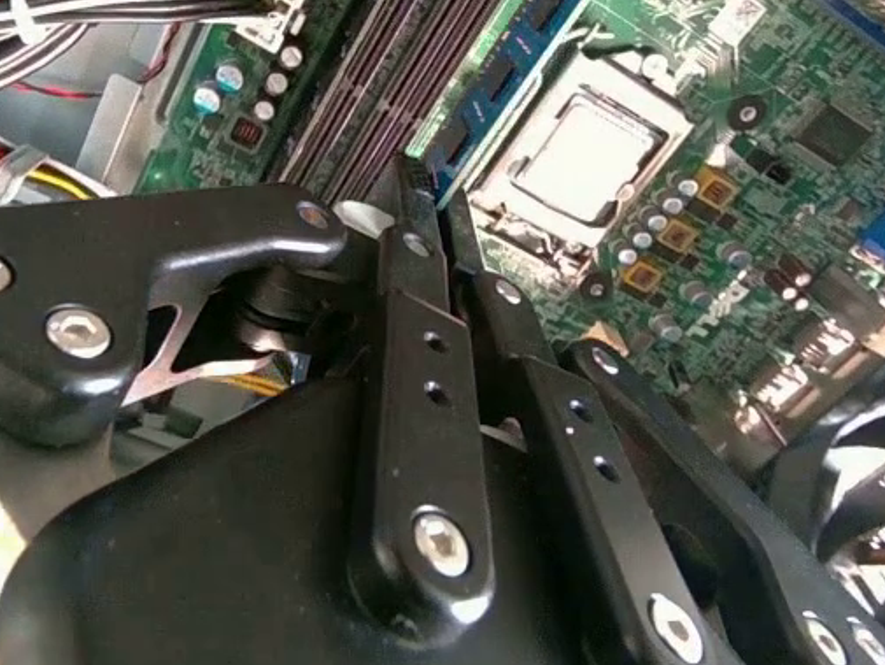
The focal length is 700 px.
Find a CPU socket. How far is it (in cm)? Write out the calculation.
Location: (600, 134)
Opposite edges: (530, 225), (643, 77)
Size in pixels = sqrt((643 - 530)**2 + (225 - 77)**2) = 186 px
True size ~ 5.6 cm
Distance = focal length * true size / size in pixels = 700 * 5.6 / 186 = 21.1 cm
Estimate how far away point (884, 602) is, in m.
0.186
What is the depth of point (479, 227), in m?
0.230
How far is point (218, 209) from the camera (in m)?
0.106
